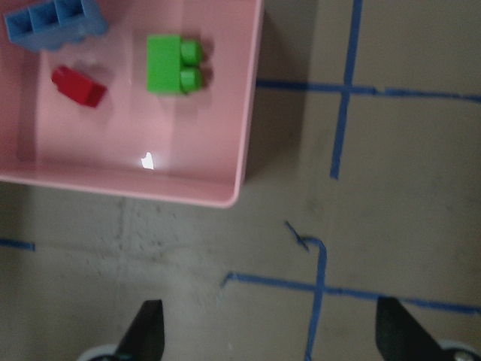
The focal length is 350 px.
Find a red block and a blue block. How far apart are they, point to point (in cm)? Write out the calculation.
Red block: pixel (86, 92), depth ≈ 40.4 cm
Blue block: pixel (46, 25), depth ≈ 39.0 cm
Difference in the image plane ≈ 8.2 cm
Depth difference = 40.4 − 39.0 = 1.4 cm
Total distance = √(difference in the image plane² + depth difference²) = √(8.2² + 1.4²) = 8.3 cm
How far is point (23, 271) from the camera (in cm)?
46.7
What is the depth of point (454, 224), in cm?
39.4
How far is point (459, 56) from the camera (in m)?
0.381
